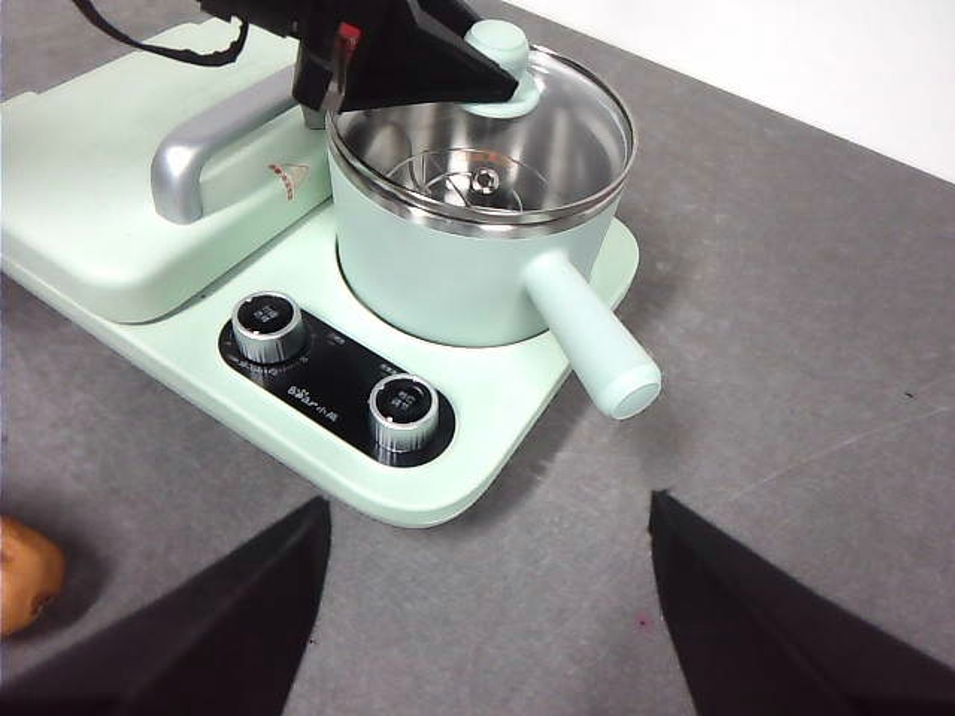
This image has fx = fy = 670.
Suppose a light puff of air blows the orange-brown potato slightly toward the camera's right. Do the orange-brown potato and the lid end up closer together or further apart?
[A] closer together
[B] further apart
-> [A] closer together
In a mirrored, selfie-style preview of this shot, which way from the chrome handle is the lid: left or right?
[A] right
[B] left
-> [B] left
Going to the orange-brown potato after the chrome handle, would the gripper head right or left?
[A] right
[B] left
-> [B] left
